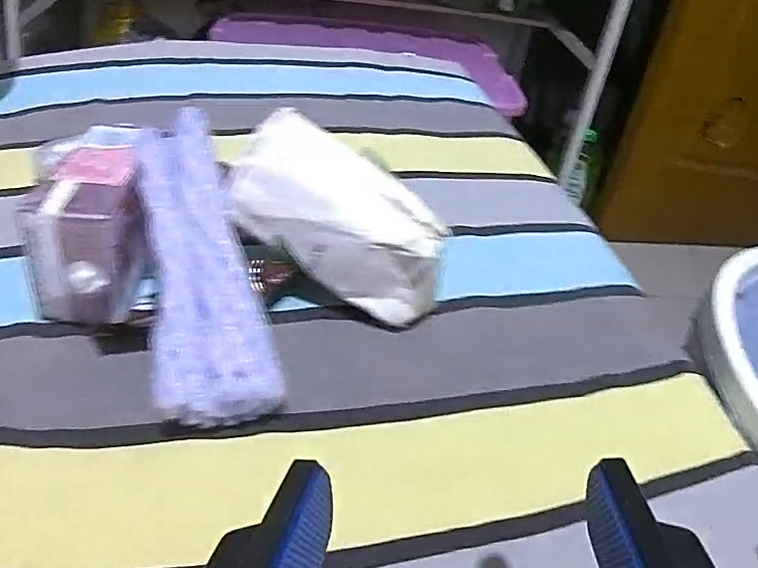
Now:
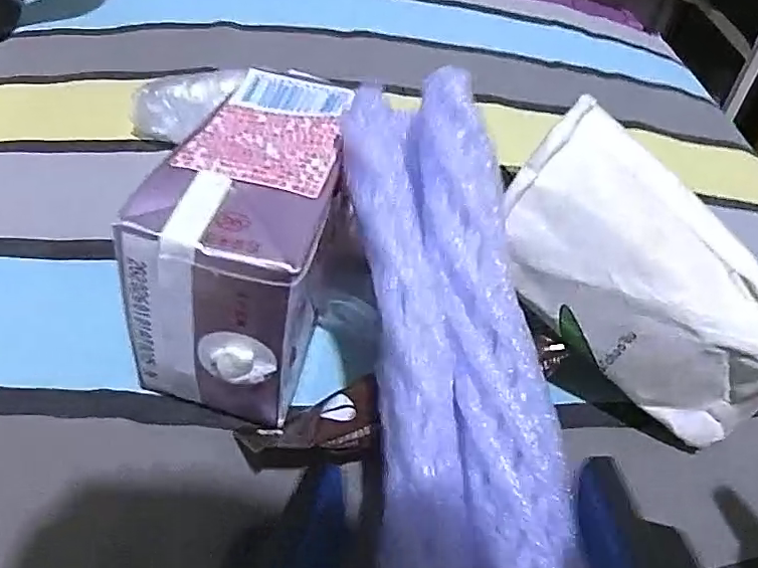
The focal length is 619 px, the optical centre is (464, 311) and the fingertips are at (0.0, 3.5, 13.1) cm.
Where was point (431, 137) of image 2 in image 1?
[179, 146]
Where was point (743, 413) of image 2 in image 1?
[421, 296]
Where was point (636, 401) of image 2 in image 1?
[342, 296]
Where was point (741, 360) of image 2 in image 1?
[396, 252]
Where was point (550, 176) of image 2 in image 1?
[256, 158]
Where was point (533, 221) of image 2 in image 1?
[251, 188]
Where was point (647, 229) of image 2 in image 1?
[321, 181]
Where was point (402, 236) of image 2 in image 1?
[163, 201]
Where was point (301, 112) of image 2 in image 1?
[121, 145]
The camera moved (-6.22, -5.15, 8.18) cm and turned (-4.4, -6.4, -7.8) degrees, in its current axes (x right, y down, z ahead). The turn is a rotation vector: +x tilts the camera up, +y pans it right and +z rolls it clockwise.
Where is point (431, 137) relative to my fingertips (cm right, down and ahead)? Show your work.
In image 1: (179, 146)
Lens distortion: too large to triangulate
Estimated depth ≈ 12.0 cm
Right of the camera = (x - centre x) * depth / focal length = (431 - 464) * 12.0 / 619 = -0.6 cm
Down from the camera = (y - centre y) * depth / focal length = (137 - 311) * 12.0 / 619 = -3.4 cm
Offset = (right, down, depth) - fingertips = (-0.6, -3.4, 12.0) - (0.0, 3.5, 13.1) = (-0.6, -6.9, -1.1) cm
If I closed now, would that point be between the fingertips? no
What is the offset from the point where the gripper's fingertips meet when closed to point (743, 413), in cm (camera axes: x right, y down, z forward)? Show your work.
In image 1: (421, 296)
Lens distortion: too large to triangulate
Estimated depth ≈ 15.0 cm
Right of the camera ≈ 7.4 cm
Down from the camera ≈ 2.7 cm
Offset = (right, down, depth) - fingertips = (7.4, 2.7, 15.0) - (0.0, 3.5, 13.1) = (7.4, -0.8, 1.9) cm
If I closed now, would that point be between the fingertips? no
